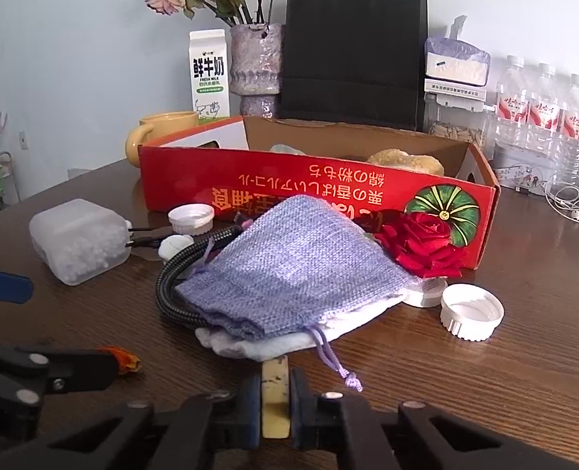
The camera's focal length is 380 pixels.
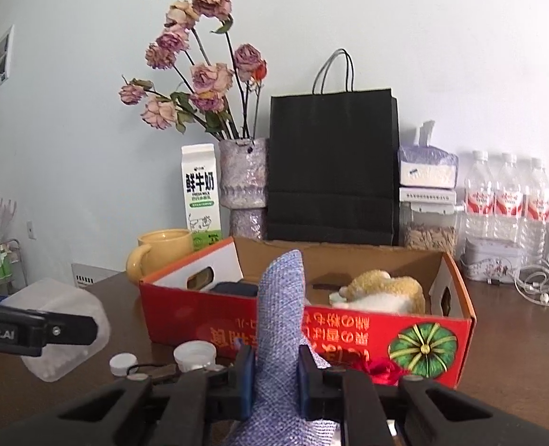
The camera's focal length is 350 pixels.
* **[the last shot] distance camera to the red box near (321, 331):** 28.6 cm
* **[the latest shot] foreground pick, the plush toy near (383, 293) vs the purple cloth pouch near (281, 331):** The purple cloth pouch
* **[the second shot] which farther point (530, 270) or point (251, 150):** Point (251, 150)
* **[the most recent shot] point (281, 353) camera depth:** 12.4 cm
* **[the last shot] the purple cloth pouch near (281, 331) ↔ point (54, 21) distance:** 172.4 cm
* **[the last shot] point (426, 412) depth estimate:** 6.4 cm
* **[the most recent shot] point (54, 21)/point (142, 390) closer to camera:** Point (142, 390)
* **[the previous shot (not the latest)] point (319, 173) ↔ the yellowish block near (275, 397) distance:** 20.8 cm
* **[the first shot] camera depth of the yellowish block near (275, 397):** 11.4 cm
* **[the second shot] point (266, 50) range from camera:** 77.9 cm
